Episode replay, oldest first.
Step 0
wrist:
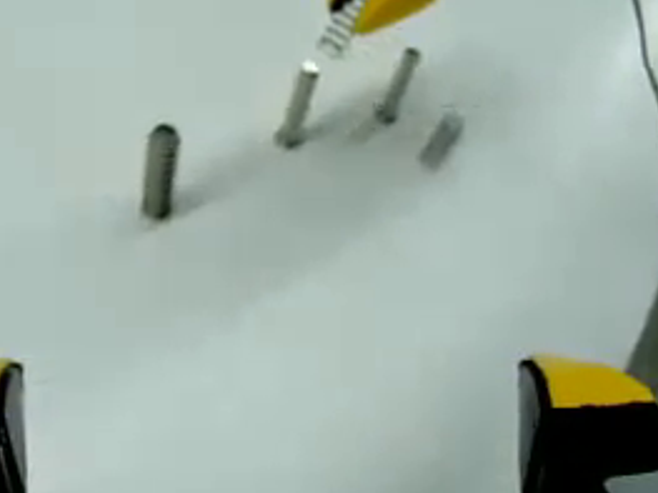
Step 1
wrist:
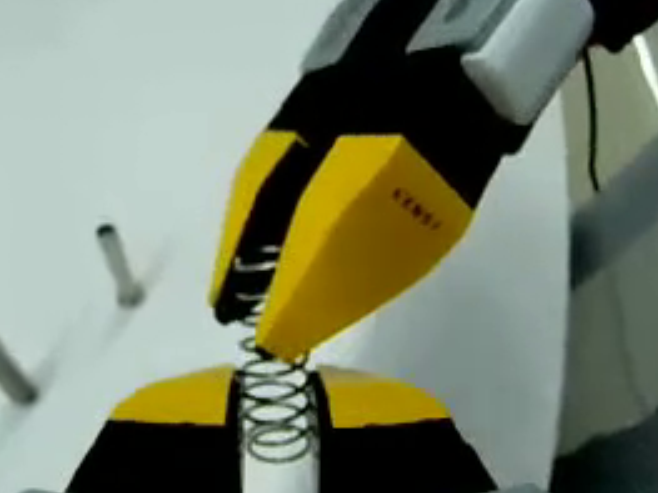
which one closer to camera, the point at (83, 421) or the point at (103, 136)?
The point at (83, 421) is closest.
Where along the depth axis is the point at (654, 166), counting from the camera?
About 286mm.
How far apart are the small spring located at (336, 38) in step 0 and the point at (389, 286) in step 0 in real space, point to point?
Looks like 138mm.
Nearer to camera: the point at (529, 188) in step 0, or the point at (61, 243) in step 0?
I'd say the point at (61, 243) in step 0.
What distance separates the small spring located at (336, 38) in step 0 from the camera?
Somewhere near 275mm.
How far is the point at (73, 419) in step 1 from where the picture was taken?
Approximately 240mm.
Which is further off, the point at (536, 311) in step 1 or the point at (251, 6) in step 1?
Probably the point at (251, 6) in step 1.
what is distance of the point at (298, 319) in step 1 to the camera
Maybe 102mm.
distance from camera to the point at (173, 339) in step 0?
Depth: 235mm.
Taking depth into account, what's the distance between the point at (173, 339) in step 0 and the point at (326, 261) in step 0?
Somewhere around 93mm.
